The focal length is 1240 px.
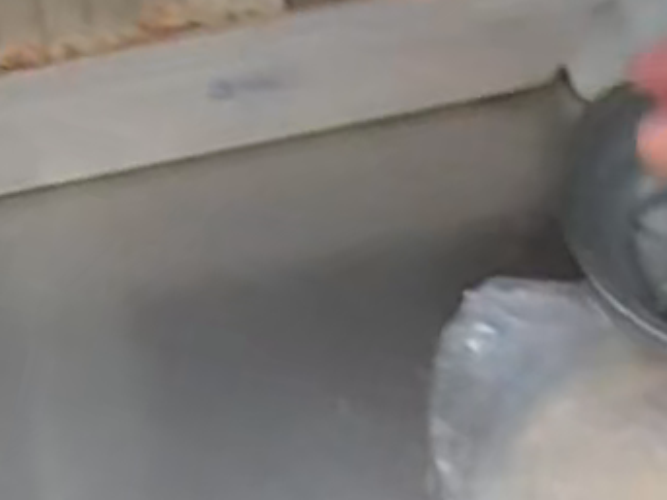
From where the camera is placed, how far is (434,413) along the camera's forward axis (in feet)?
1.844

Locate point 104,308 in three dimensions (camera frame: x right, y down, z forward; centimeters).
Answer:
(-10.9, 2.8, 58.7)

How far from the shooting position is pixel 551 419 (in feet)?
1.739

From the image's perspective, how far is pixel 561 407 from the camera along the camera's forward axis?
530 mm

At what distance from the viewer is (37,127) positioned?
0.569m

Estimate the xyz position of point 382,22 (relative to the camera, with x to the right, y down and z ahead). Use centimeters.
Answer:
(2.2, -10.5, 57.4)

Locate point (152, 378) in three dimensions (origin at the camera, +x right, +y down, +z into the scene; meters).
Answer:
(-0.084, 0.060, 0.576)

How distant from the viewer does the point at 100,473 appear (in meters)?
0.557

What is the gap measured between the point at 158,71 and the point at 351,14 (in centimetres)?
9.2

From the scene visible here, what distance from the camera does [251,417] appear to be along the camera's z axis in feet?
1.864

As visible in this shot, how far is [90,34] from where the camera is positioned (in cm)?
54.2

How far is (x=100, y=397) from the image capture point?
1.879 ft

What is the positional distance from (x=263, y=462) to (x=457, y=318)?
11.0 centimetres

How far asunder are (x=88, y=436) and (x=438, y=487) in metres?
0.159

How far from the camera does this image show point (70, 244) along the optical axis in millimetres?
599

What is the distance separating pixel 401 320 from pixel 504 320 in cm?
4.7

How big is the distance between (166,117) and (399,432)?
0.183 m

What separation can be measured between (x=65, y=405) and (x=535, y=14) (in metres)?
0.286
